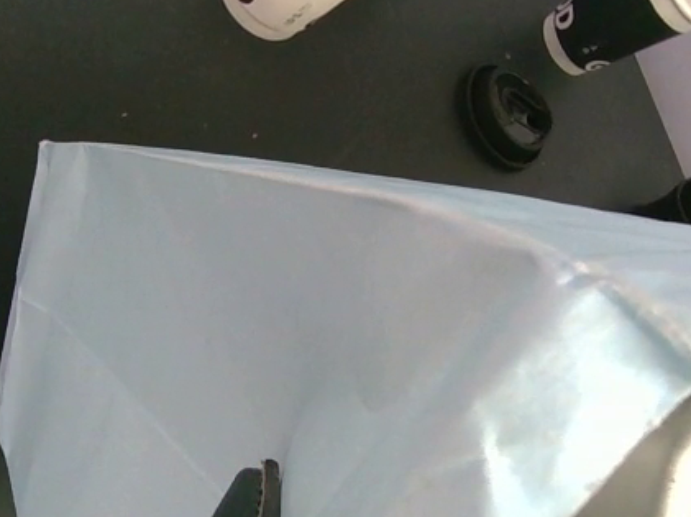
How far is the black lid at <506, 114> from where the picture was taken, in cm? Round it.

Around 48cm.

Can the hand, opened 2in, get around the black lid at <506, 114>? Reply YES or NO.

NO.

